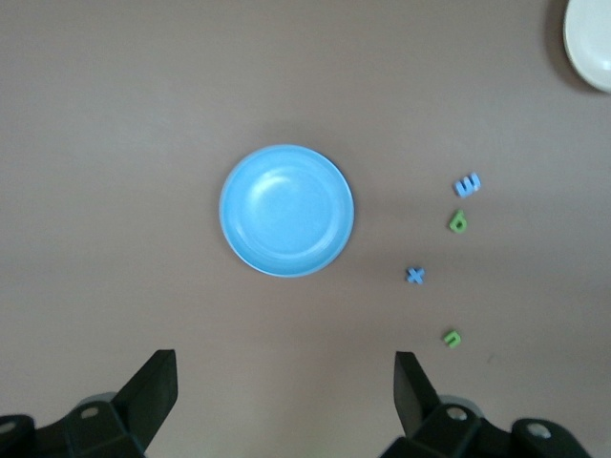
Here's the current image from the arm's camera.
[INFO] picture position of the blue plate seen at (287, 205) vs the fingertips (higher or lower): higher
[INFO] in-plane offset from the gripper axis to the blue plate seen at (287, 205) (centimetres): 2 to the left and 7 up
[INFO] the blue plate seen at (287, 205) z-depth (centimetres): 58
